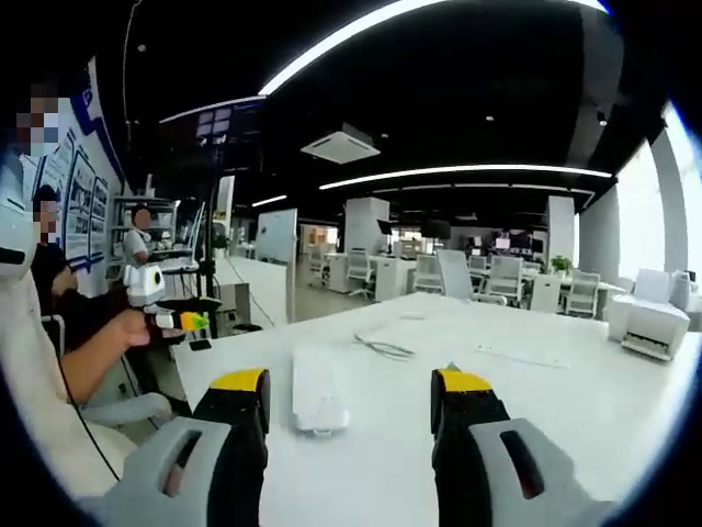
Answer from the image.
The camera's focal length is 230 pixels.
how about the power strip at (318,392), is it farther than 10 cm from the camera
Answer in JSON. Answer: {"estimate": true}
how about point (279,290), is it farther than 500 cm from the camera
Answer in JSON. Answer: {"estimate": false}
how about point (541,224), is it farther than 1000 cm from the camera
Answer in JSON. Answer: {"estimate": false}
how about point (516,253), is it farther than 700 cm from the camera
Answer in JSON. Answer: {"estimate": false}
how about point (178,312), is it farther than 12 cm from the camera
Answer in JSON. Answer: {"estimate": true}
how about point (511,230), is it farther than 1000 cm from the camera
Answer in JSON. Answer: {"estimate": false}
